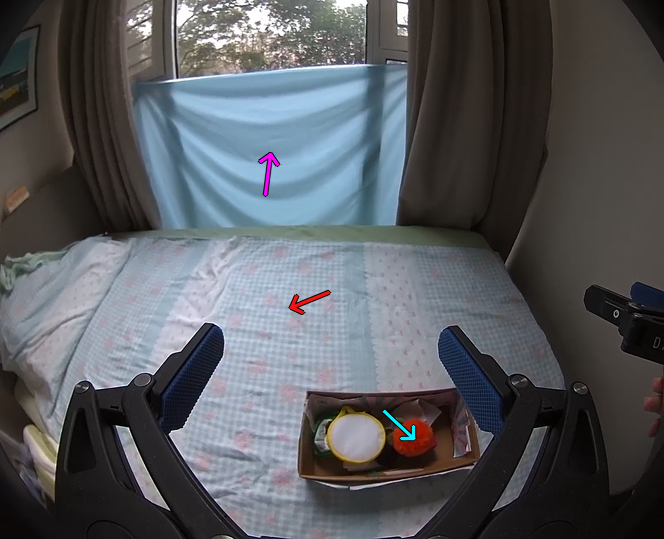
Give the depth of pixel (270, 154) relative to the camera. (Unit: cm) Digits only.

102.0

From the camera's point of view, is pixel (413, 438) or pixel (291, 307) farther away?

pixel (291, 307)

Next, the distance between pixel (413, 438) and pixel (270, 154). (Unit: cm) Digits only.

108.6

